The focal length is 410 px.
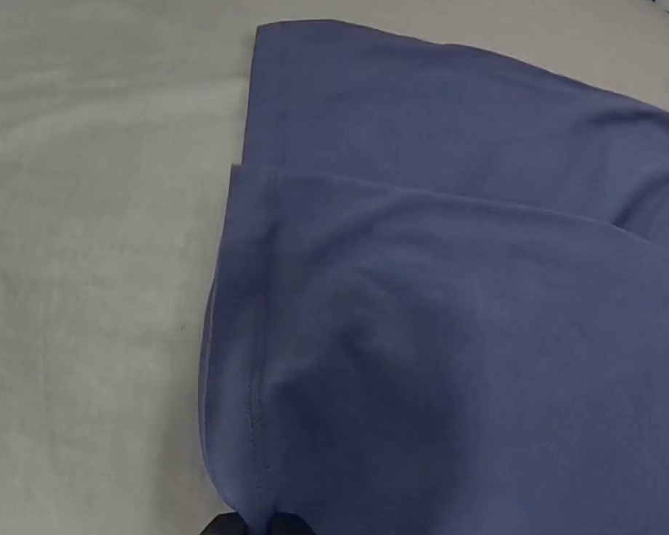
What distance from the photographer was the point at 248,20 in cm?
27.1

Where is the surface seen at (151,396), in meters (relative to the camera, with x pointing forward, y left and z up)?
(0.129, 0.064, -0.045)

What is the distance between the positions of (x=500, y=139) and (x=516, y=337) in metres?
0.12

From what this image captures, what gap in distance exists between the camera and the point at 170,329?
0.14 m

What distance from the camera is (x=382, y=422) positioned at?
134 millimetres

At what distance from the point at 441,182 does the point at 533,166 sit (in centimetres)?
6.6

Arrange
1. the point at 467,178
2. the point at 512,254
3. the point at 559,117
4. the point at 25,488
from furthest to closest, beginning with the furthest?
the point at 559,117 → the point at 467,178 → the point at 512,254 → the point at 25,488

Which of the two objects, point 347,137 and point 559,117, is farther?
point 559,117

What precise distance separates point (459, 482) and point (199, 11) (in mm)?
348

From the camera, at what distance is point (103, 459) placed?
0.375ft

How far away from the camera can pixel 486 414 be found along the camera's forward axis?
0.14 metres

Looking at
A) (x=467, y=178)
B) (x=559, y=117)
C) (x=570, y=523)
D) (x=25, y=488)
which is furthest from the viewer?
(x=559, y=117)

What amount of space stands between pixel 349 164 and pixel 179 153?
0.08m

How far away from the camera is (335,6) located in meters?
0.30

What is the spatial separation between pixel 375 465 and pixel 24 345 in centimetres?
14.4

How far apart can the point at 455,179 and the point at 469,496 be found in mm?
142

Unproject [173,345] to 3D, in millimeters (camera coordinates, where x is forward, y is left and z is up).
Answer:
(140, 58, -28)

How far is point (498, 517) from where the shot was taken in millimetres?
123

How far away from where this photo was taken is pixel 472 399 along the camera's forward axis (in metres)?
0.14

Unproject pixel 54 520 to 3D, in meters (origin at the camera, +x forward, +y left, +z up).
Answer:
(0.100, 0.095, -0.086)

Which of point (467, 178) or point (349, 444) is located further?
point (467, 178)

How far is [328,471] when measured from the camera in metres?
0.12
